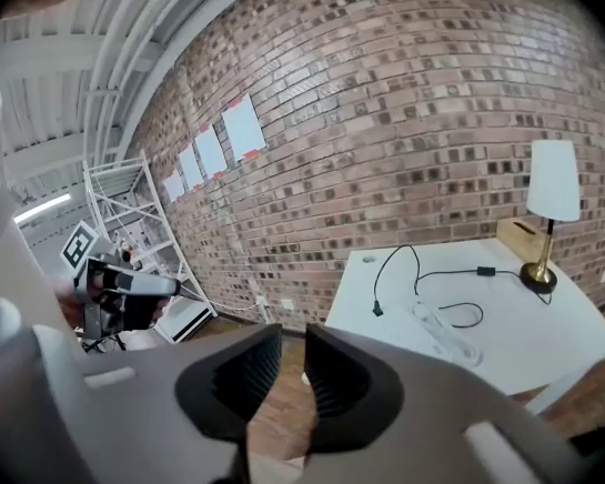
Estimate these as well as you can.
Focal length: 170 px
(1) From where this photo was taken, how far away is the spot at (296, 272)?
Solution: 99.9 centimeters
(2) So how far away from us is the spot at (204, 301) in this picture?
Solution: 173.4 centimeters
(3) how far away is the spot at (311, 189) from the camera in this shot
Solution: 75.3 centimeters
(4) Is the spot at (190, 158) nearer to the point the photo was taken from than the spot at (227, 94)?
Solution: no
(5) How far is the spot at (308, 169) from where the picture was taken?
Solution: 71.9 centimeters
